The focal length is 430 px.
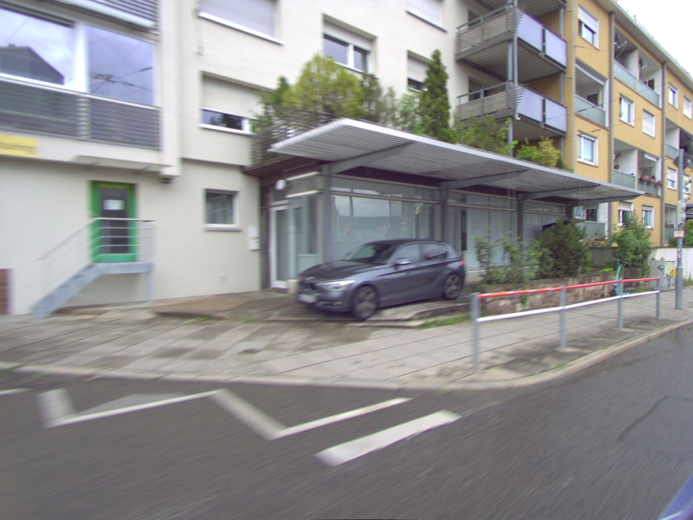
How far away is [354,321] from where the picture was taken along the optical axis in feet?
26.9

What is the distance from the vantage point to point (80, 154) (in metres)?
9.46

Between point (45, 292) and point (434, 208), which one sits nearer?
point (45, 292)

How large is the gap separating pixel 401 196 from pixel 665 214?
80.4ft

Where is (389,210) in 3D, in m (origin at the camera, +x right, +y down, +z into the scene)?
(1.21, -1.34, 11.92)

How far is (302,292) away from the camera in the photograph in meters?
8.16

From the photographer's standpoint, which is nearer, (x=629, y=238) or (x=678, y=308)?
(x=678, y=308)

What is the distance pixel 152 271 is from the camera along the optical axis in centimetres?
1074

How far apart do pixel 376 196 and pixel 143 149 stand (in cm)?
570

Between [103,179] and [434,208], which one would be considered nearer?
[103,179]

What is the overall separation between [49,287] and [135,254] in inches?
73.3

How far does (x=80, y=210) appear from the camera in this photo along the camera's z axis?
981 cm

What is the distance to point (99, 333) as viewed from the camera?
7500 millimetres

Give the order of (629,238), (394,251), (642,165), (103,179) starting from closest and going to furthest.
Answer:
(394,251) → (103,179) → (629,238) → (642,165)

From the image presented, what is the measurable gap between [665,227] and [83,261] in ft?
105

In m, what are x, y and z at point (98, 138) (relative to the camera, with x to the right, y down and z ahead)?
(-5.48, -2.58, 9.75)

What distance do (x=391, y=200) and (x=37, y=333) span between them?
8330 mm

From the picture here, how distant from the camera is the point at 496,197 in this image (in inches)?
597

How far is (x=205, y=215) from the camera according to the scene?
11937 millimetres

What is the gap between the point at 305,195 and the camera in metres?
11.4

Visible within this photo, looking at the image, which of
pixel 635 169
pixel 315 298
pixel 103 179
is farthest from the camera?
pixel 635 169

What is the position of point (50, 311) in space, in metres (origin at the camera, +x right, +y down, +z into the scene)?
(-5.80, 0.98, 8.74)

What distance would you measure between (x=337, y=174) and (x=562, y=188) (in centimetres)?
860
